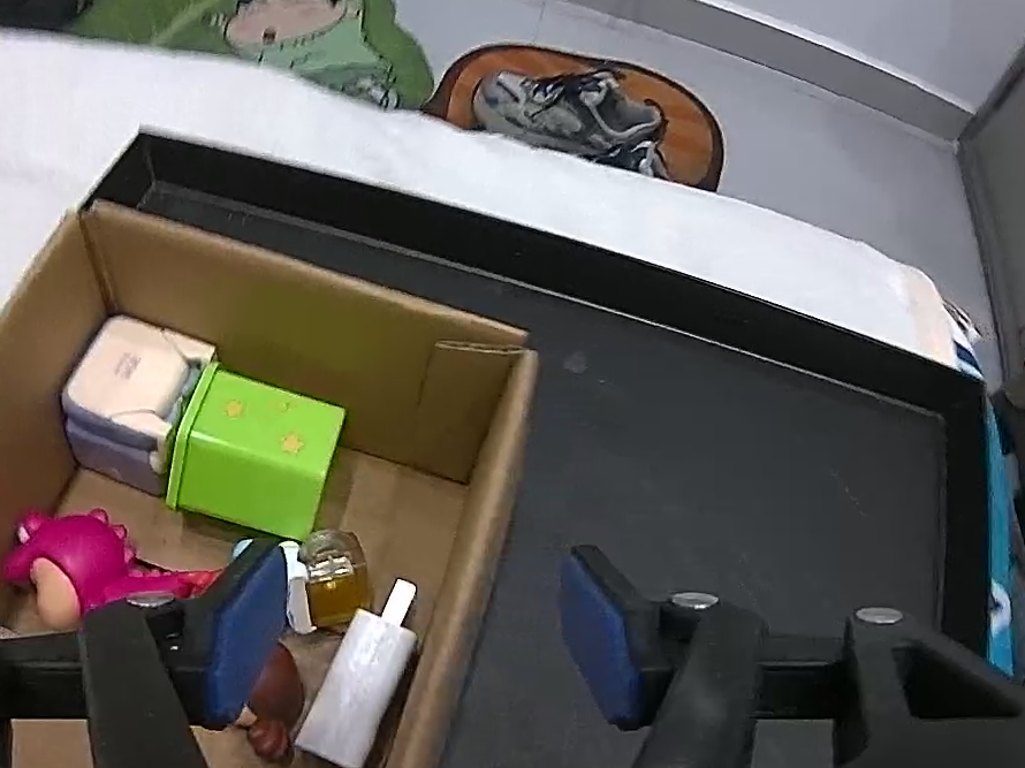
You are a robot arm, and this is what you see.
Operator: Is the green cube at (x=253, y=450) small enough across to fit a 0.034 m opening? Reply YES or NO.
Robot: NO.
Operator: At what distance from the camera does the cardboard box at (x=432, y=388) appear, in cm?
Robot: 28.7 cm.
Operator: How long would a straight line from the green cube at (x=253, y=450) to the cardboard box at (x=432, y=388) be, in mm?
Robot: 63 mm.
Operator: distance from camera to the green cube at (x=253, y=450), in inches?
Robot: 10.8 in.
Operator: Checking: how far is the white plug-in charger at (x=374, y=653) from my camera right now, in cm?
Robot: 24.9 cm.
